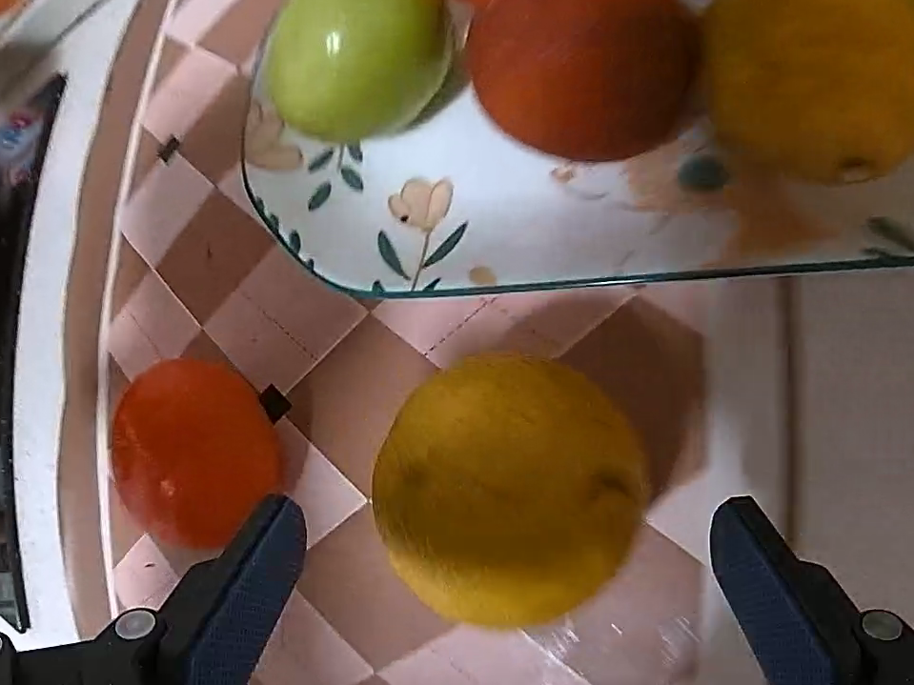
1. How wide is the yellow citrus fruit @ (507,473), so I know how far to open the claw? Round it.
6 cm.
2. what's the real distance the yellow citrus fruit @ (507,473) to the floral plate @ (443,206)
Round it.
9 cm.
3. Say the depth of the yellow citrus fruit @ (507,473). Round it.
10 cm.
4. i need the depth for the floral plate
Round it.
17 cm.
